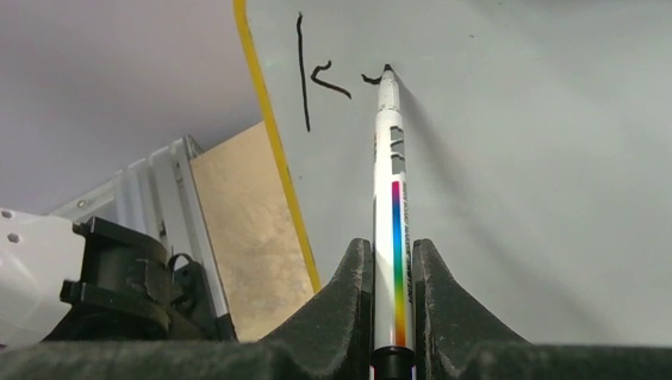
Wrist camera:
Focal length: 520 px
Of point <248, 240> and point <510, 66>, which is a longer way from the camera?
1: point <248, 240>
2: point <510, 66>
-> 1
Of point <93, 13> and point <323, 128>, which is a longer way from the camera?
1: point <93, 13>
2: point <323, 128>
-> 1
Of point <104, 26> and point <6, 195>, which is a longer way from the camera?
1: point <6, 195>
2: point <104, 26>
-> 1
